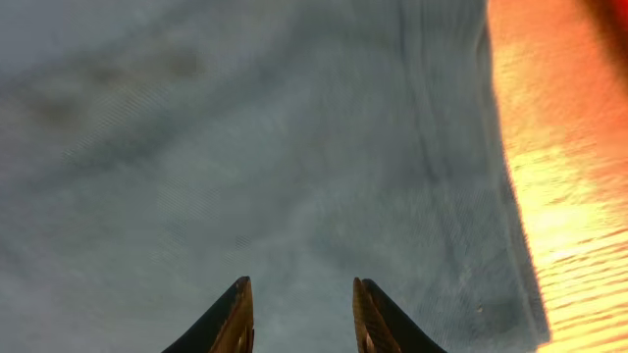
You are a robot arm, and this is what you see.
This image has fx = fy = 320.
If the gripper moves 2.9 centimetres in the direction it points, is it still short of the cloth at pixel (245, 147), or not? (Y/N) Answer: Y
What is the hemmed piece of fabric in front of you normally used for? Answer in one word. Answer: Wiping
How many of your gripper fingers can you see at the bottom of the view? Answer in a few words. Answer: Two fingers
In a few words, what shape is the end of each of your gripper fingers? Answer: Tapered to a point
